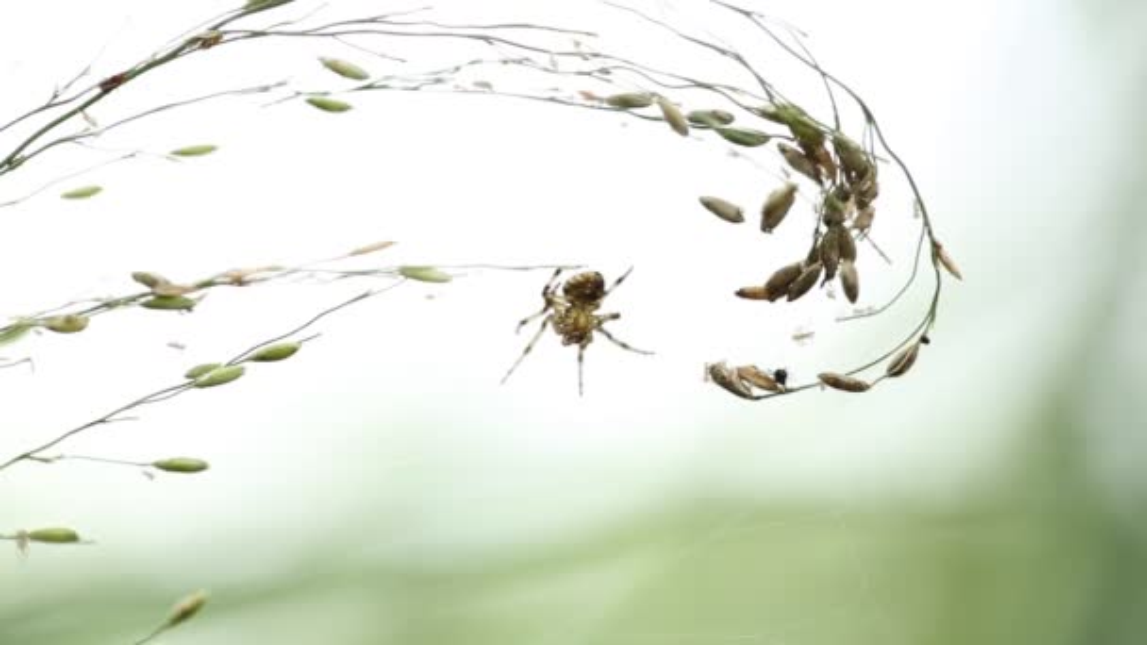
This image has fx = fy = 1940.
Q: Can you estimate how wide the spider actually is? Give it in cm. Tell me briefly.
A: Around 1.0cm, I'd say.
